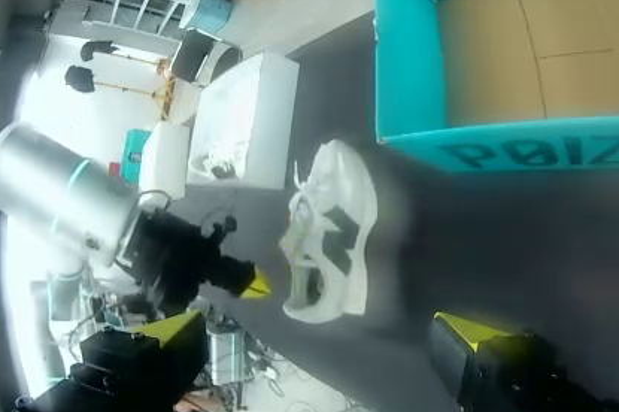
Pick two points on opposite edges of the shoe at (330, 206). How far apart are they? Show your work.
True size ≈ 28.1 cm
Opposite edges: (316, 323), (339, 141)
Size in pixels = √((339 − 316)² + (323 − 141)²) = 183 px
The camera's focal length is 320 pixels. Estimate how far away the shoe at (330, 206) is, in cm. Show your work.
Depth = focal length × true size / size in pixels = 320 × 28.1 / 183 = 49.1 cm
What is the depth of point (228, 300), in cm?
82.2
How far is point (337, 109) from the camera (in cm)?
56.6
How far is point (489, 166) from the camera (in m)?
0.323
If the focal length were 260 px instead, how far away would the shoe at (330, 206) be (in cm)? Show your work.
Depth = focal length × true size / size in pixels = 260 × 28.1 / 183 = 39.9 cm
